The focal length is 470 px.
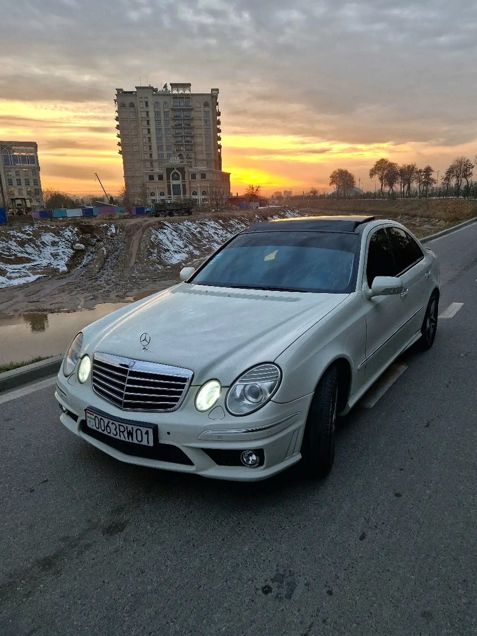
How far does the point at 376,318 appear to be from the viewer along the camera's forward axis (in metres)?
3.78

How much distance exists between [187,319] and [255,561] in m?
1.58

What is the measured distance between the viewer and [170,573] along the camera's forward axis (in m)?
2.34

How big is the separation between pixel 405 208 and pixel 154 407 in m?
66.7

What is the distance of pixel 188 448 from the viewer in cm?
259

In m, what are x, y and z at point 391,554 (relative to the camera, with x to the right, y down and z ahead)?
(0.79, 1.22, 2.40)

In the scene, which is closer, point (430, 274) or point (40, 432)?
point (40, 432)

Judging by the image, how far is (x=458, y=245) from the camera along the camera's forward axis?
17139mm

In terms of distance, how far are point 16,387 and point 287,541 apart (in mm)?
3484

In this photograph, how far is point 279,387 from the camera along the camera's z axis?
8.56ft

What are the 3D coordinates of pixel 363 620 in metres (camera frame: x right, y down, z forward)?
(0.55, 1.32, 2.03)

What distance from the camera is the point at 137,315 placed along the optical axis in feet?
11.7

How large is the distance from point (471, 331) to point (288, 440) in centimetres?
467

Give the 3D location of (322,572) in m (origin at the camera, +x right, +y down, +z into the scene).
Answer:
(0.42, 1.26, 2.30)

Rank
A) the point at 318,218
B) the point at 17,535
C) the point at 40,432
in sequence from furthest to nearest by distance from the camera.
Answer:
the point at 318,218 > the point at 40,432 > the point at 17,535

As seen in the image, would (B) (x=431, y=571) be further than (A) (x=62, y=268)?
No

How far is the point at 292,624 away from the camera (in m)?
2.02

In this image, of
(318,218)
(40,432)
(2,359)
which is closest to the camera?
(40,432)

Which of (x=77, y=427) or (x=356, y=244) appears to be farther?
(x=356, y=244)

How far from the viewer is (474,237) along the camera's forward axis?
19929 millimetres

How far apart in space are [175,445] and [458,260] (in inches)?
507

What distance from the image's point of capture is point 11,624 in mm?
2092

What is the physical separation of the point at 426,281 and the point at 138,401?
12.3ft
